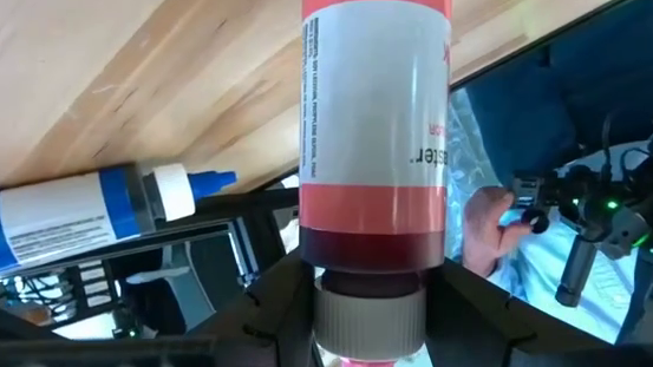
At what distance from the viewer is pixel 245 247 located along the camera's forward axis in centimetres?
32.4

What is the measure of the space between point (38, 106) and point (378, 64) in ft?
0.349

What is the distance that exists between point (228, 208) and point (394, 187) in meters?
0.250

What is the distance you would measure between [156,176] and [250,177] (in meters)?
0.117

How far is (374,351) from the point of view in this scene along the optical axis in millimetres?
82

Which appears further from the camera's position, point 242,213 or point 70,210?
point 242,213

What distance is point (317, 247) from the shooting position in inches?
3.38

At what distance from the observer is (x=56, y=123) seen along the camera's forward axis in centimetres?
13.1

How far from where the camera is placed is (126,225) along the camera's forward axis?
0.173 m

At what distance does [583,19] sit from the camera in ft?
0.682

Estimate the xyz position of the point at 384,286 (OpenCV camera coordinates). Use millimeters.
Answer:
(13, 23, 83)

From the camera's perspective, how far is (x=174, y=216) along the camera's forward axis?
18.8 centimetres

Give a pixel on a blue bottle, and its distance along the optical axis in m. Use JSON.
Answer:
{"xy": [65, 217], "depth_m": 0.161}

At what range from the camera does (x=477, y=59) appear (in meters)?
0.212

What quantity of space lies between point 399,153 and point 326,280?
0.109 feet

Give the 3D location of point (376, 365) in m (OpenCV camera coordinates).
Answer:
(0.011, 0.042, 0.086)

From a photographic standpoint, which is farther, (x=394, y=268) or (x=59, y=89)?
(x=59, y=89)

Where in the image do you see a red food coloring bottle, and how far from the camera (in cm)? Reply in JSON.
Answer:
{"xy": [374, 122], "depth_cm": 8.1}

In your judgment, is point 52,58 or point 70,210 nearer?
point 52,58
